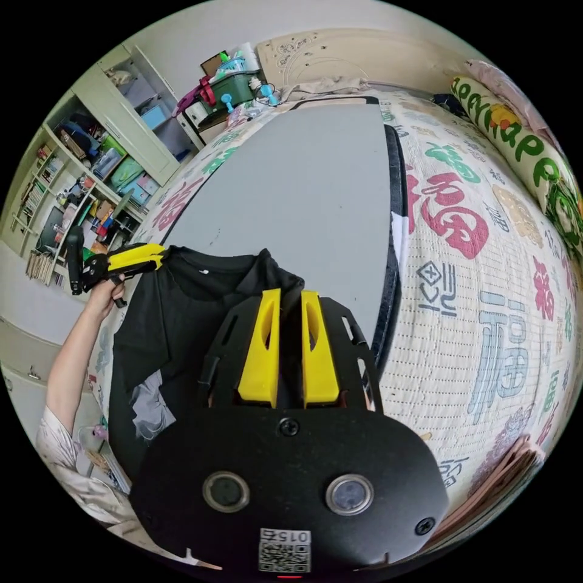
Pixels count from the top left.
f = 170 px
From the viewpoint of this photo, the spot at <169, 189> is 0.631m away.
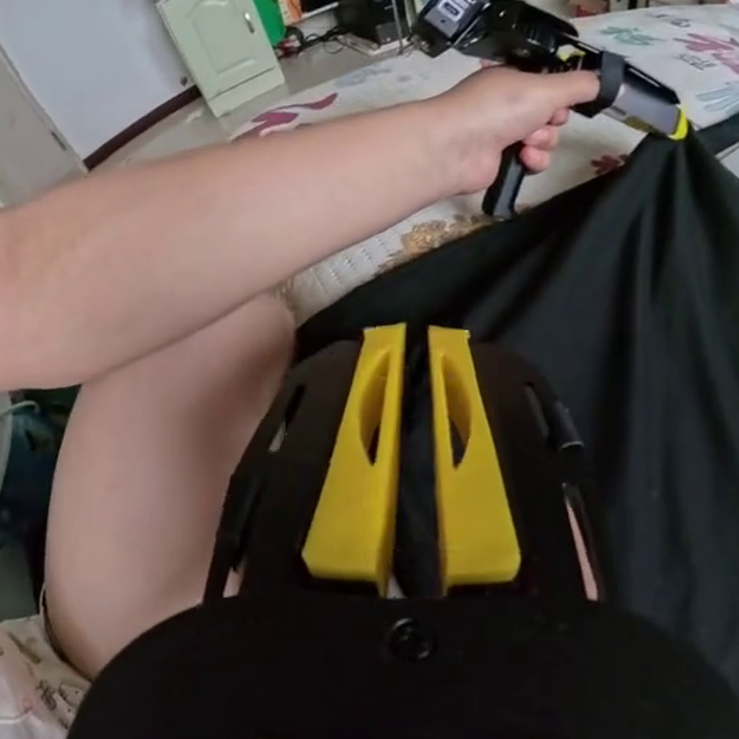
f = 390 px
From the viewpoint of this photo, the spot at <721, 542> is 0.136m away.
